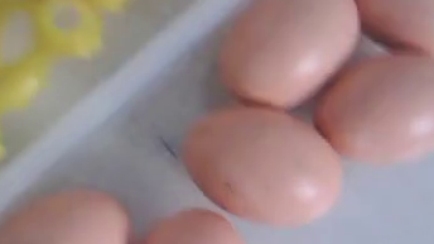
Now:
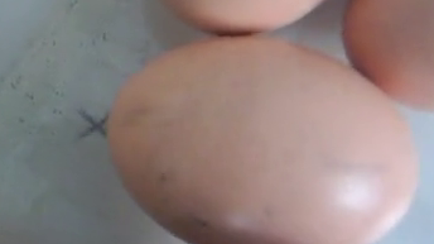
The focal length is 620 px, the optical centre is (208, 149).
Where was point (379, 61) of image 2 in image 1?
[331, 129]
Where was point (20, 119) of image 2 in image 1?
[127, 134]
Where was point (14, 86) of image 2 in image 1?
[127, 115]
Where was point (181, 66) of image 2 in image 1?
[229, 113]
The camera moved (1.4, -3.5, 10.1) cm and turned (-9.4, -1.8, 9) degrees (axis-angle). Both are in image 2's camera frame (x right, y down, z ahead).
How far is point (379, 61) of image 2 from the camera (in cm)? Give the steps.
Match in image 1: (331, 129)
Lens distortion: small
Corrected for the turn = (331, 129) rotated by (9.4, 1.8, -9) degrees = (341, 4)
Disparity in y = 4 - 61 = -57 px
Pixels from centre = 4 - 149 = -145 px
Depth = (focal length * move down - pixels from centre * move ahead) / disparity = (620 * (-3.5) - (-145) * 10.1) / (-57) = (-2170 - (-1464.5)) / (-57) = -705.5 / (-57) = 12.4 cm
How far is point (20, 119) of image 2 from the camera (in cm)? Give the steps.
Match in image 1: (127, 134)
Lens distortion: small
Corrected for the turn = (127, 134) rotated by (9.4, 1.8, -9) degrees = (136, 43)
Disparity in x = 136 - 20 = 116 px
Pixels from centre = 136 - 208 = -72 px
Depth = (focal length * move right - pixels from centre * move ahead) / disparity = (620 * 1.4 - (-72) * 10.1) / 116 = (868 - (-727.2)) / 116 = 1595.2 / 116 = 13.8 cm
